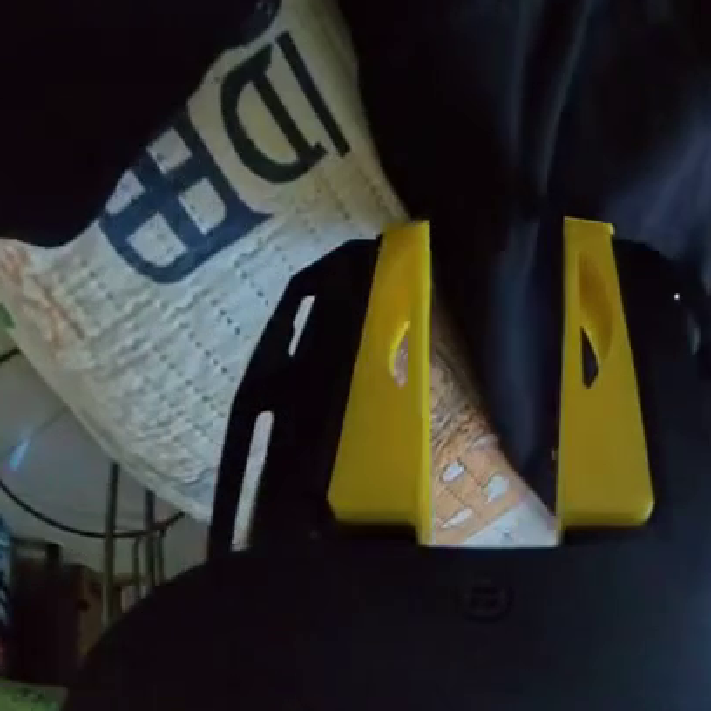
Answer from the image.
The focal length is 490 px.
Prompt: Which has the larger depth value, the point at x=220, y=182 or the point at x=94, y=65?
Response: point at x=220, y=182

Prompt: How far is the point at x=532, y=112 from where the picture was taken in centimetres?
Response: 15.3

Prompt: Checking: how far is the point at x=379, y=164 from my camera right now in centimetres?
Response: 15.8

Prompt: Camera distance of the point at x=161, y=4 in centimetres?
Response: 7.9

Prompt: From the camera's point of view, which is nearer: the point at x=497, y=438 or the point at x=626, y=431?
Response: point at x=626, y=431

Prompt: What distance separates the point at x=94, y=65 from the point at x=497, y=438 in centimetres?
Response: 21.6

